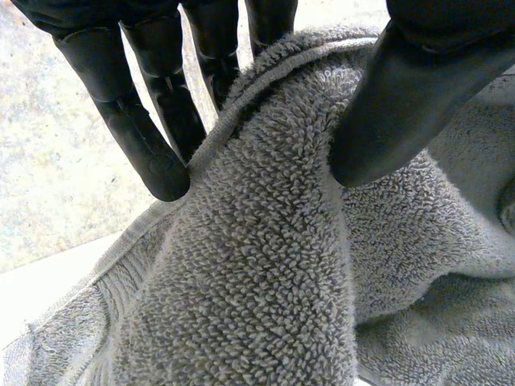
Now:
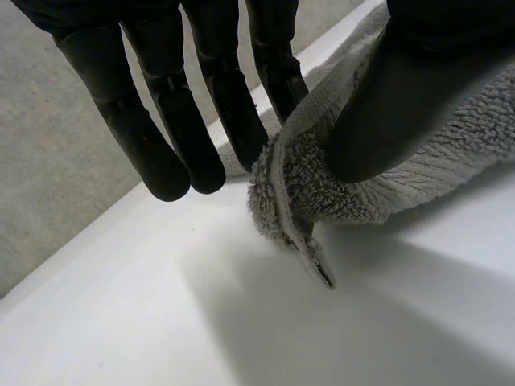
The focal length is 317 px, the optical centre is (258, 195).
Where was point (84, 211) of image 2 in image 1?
[45, 244]
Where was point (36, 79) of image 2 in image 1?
[54, 114]
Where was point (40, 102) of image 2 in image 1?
[48, 135]
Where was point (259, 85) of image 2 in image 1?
hidden
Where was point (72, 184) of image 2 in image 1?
[44, 216]
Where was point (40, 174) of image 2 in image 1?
[18, 198]
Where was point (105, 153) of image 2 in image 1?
[89, 197]
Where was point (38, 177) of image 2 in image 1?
[14, 200]
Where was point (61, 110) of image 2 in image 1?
[65, 147]
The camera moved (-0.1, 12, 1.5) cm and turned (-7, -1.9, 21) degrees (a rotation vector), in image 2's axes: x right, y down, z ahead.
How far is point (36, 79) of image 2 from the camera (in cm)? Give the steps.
In image 1: (54, 114)
Lens distortion: small
With the camera's turn undone = (54, 114) rotated by (7, 1.9, -21) degrees = (41, 153)
Parallax in y = 153 - 79 = 74 px
Pixels from centre = 153 - 195 = -42 px
Depth = (focal length · move down - pixels from centre · move ahead) / parallax = (317 · 12 - (-42) · 1.5) / 74 = (3804 - (-63)) / 74 = 3867 / 74 = 52.3 cm
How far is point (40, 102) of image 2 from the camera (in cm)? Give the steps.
In image 1: (48, 135)
Lens distortion: small
With the camera's turn undone = (48, 135) rotated by (7, 1.9, -21) degrees = (45, 175)
Parallax in y = 175 - 102 = 73 px
Pixels from centre = 175 - 195 = -20 px
Depth = (focal length · move down - pixels from centre · move ahead) / parallax = (317 · 12 - (-20) · 1.5) / 73 = (3804 - (-30)) / 73 = 3834 / 73 = 52.5 cm
